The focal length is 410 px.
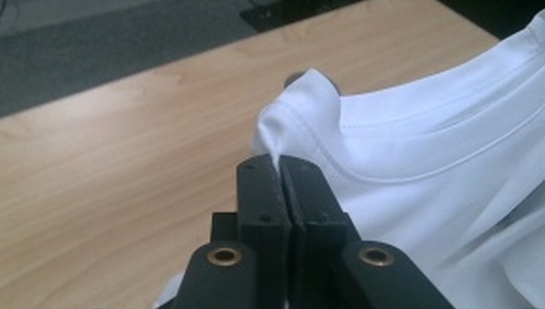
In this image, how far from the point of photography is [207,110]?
316 millimetres

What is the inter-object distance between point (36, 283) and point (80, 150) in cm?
9.4

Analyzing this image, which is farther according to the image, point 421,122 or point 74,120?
point 74,120

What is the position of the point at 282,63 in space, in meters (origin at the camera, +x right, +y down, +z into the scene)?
(0.008, -0.081, 0.373)

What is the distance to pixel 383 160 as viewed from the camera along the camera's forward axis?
128mm

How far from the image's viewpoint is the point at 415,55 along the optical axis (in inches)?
16.62

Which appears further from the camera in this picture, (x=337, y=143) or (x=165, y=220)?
(x=165, y=220)

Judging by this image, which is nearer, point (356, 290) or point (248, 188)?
point (356, 290)

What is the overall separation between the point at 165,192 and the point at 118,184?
0.101ft

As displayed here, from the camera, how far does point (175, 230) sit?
0.801 ft

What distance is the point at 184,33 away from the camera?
58.56 inches

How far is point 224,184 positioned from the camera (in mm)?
274

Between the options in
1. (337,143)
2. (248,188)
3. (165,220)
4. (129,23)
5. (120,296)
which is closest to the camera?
(248,188)

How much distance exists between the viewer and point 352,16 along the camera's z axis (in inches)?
17.79

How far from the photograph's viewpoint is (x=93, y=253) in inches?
8.82

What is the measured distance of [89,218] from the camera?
23.7 centimetres

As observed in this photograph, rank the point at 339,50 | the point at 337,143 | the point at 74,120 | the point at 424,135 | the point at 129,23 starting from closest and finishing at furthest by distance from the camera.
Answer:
the point at 337,143 < the point at 424,135 < the point at 74,120 < the point at 339,50 < the point at 129,23

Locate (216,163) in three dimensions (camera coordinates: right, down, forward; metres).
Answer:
(-0.039, 0.007, 0.284)

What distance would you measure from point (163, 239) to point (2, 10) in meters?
1.553

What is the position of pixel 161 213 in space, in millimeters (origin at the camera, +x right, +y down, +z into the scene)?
(-69, 37, 250)

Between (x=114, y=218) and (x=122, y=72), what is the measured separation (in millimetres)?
1160

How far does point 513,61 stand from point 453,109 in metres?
0.047

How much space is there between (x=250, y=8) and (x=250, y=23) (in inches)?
4.83
